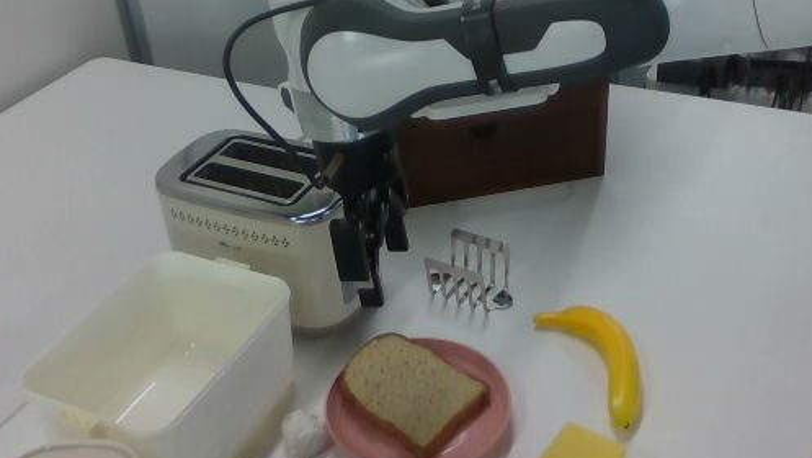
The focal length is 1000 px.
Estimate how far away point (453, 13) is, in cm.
65.0
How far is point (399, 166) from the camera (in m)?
0.880
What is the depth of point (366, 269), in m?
0.868
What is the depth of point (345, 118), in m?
0.711
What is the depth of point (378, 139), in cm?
85.2
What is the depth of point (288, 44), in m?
0.808
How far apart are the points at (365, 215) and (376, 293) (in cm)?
7.8
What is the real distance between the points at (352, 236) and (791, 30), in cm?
39.3
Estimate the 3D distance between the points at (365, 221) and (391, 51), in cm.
24.3
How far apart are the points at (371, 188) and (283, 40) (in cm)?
15.1
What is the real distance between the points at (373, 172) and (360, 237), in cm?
5.7
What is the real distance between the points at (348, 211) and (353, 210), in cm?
0.5
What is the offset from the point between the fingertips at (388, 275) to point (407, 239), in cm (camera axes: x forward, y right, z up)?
2.6, 2.0, 3.3
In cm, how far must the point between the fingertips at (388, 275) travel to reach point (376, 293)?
5.3
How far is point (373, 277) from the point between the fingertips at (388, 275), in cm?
6.1
